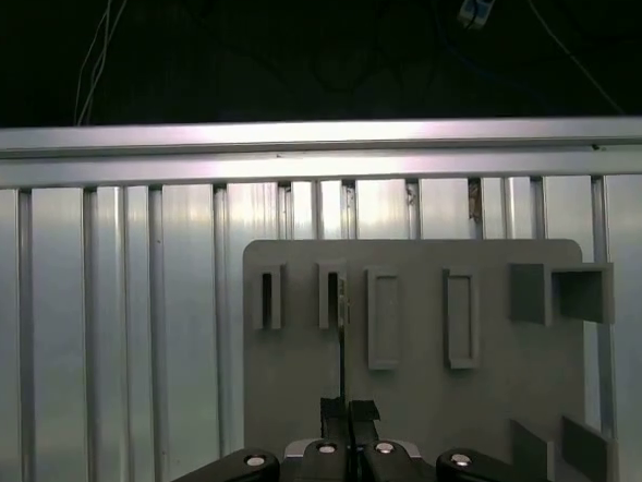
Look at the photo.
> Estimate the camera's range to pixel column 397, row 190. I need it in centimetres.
27.1 centimetres
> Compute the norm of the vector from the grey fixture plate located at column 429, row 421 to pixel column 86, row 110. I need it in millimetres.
1161 millimetres
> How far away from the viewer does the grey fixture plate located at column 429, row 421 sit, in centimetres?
25.5 centimetres
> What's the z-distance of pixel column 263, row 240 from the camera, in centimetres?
26.0 centimetres
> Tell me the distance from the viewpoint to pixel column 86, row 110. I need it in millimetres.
1100 millimetres
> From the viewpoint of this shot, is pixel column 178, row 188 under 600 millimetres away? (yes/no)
yes
